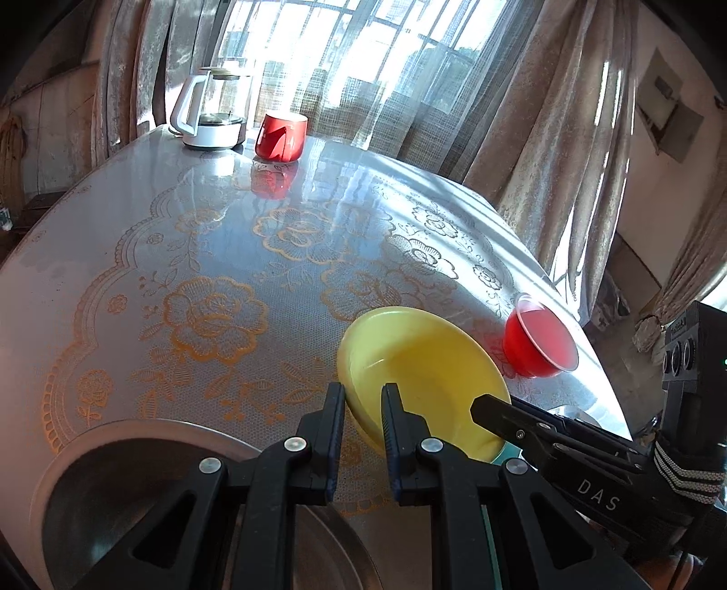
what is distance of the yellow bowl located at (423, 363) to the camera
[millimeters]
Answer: 193 millimeters
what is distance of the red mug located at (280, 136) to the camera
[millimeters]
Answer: 383 millimeters
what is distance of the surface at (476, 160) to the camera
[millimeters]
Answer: 815 millimeters
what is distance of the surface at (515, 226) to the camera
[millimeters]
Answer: 838 millimeters
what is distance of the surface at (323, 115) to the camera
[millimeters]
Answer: 775 millimeters
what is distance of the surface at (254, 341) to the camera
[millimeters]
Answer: 202 millimeters
